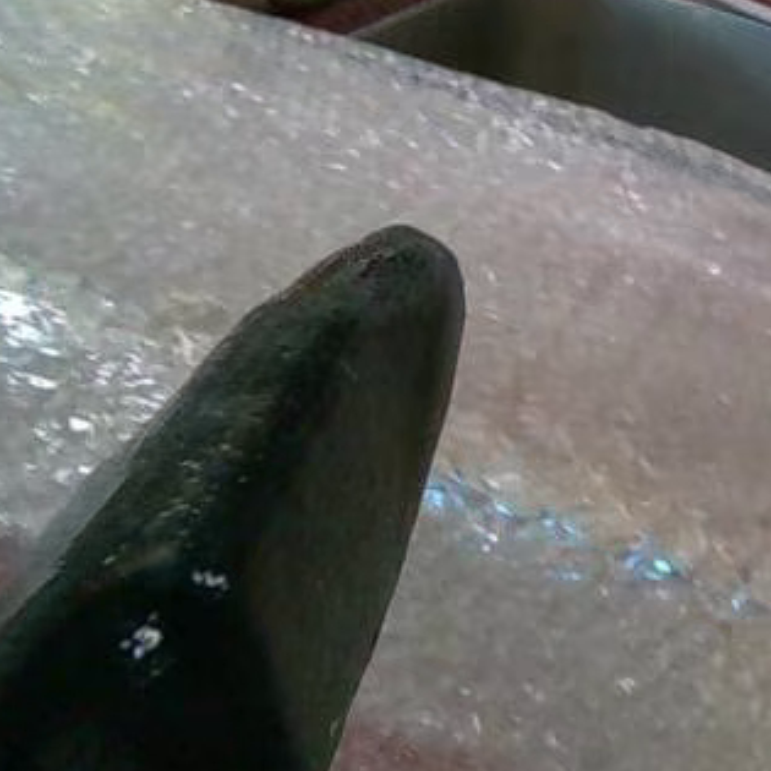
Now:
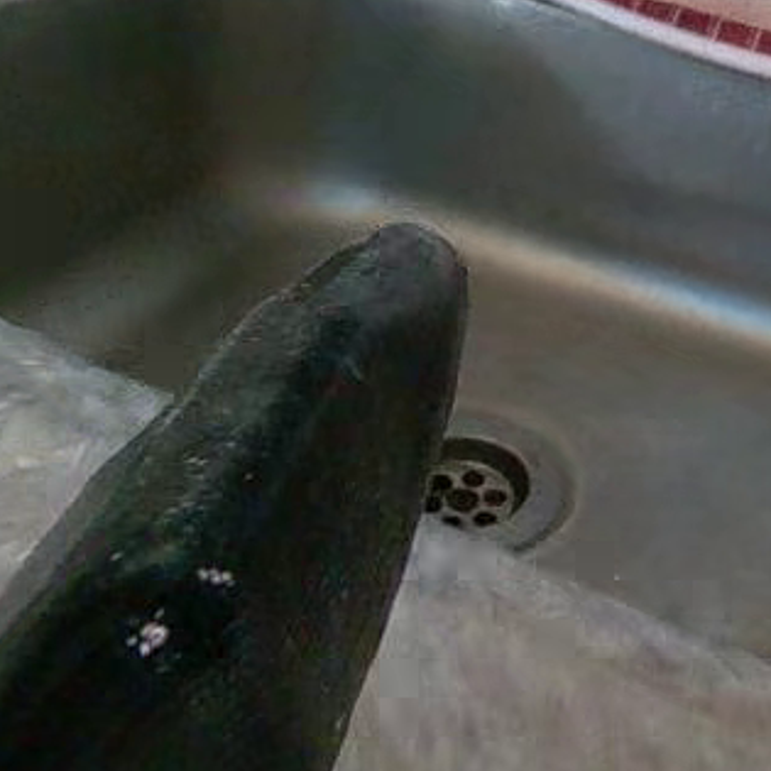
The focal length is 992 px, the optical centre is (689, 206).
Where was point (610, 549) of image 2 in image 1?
out of view
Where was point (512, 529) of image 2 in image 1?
hidden
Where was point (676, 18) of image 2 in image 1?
out of view
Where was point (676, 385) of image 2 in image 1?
out of view
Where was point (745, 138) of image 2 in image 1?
out of view
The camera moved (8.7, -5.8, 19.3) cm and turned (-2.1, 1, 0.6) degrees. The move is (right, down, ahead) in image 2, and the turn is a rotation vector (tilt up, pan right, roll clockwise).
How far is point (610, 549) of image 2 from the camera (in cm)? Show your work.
In image 1: out of view, so can't triangulate
Estimated depth ≈ 38.5 cm
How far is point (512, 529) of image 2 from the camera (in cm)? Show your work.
In image 1: hidden, so can't triangulate
Estimated depth ≈ 38.2 cm
